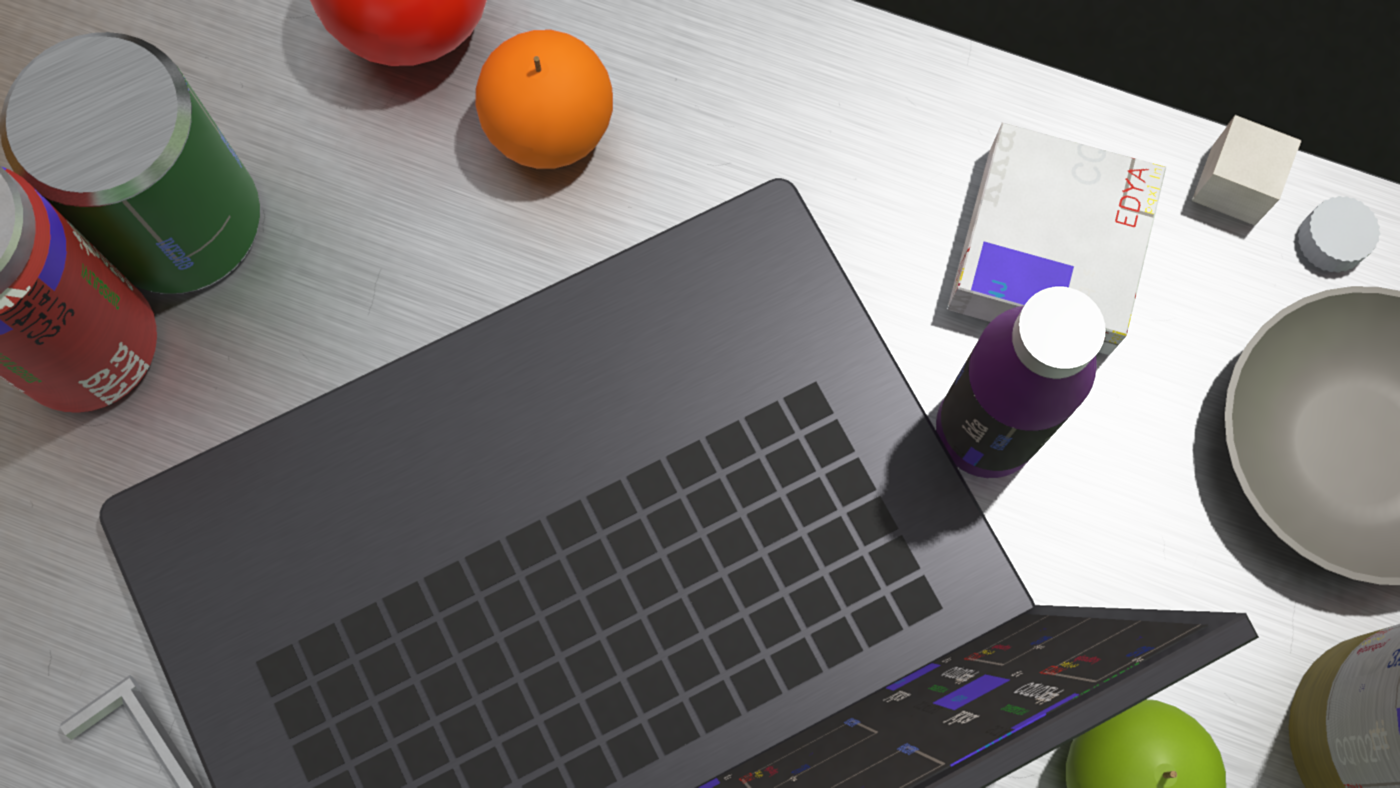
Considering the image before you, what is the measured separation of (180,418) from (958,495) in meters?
0.340

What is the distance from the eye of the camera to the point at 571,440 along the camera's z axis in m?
0.671

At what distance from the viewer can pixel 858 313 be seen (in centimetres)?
68.7

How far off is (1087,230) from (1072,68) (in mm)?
624

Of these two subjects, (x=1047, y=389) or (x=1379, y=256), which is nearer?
(x=1047, y=389)

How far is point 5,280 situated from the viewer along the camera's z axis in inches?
21.93

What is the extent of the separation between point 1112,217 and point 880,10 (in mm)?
153

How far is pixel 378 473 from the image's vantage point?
667 mm

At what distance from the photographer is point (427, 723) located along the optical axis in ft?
2.096

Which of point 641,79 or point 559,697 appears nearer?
point 559,697

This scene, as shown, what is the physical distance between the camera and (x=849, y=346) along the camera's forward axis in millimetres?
683

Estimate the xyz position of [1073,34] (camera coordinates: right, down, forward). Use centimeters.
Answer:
(29.0, -27.9, 121.3)

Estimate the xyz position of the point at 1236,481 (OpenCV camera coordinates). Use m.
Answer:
(0.234, 0.038, 0.680)

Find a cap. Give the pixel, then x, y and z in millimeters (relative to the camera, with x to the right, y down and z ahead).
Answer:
[1339,234], at (285, -71, 696)

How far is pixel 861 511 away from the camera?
663mm

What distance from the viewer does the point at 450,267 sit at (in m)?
0.705

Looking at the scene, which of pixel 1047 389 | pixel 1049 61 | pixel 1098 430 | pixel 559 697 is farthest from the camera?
pixel 1049 61

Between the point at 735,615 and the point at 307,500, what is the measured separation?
0.616ft

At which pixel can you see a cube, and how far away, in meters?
[1246, 170], 0.687 meters
